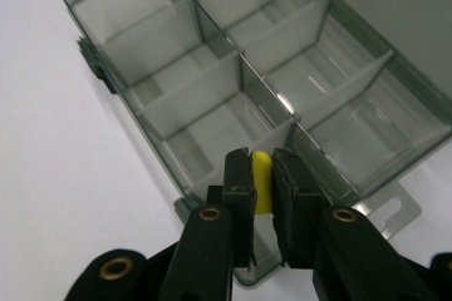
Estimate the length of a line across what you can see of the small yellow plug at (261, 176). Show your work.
True span ≈ 2.2 cm
Edge pixels: (261, 151), (261, 213)
Span in pixels = 213 - 151 = 62 px
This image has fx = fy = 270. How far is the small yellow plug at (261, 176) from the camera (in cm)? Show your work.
Depth = focal length × true span / span in pixels = 270 × 2.2 / 62 = 9.6 cm
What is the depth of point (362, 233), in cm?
6.0
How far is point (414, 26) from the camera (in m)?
0.185
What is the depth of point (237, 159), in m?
0.094
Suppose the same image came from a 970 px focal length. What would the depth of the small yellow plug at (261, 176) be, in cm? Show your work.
Depth = focal length × true span / span in pixels = 970 × 2.2 / 62 = 34.4 cm
